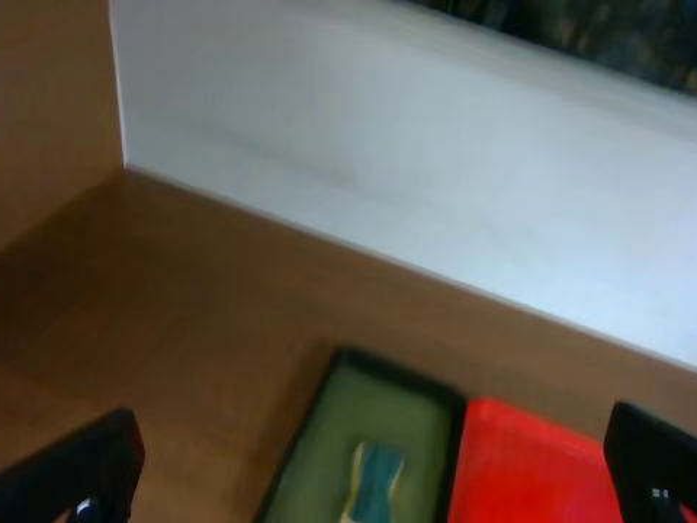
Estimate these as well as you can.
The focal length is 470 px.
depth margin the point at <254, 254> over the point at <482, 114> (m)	0.132
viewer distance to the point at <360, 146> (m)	0.726
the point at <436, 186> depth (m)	0.726
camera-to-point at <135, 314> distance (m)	0.643
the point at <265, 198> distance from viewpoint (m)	0.840
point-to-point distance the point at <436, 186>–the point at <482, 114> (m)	0.132
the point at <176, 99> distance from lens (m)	0.776
